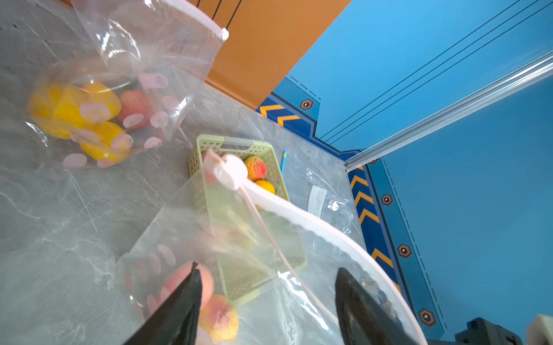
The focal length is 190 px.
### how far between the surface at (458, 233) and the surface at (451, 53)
0.534 m

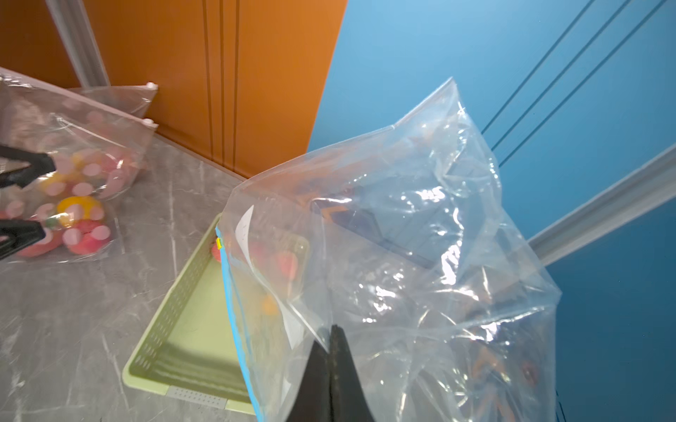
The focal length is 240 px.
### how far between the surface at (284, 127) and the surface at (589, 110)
0.578 m

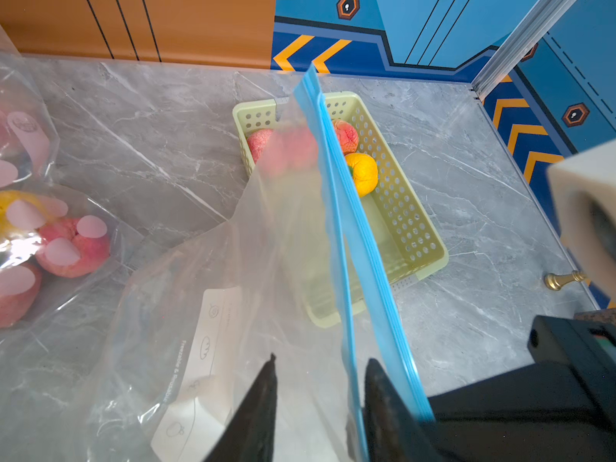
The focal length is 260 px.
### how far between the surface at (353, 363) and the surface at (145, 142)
0.431 m

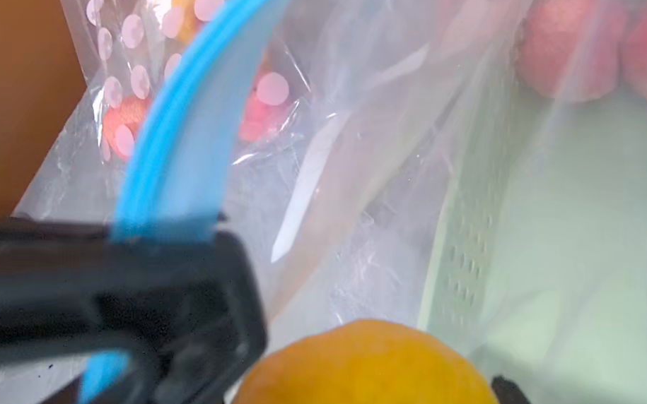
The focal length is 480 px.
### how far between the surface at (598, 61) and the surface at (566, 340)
0.152 m

